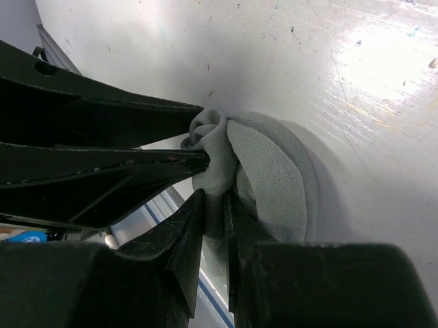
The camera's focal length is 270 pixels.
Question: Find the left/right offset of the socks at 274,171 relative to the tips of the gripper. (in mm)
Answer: Right: 26 mm.

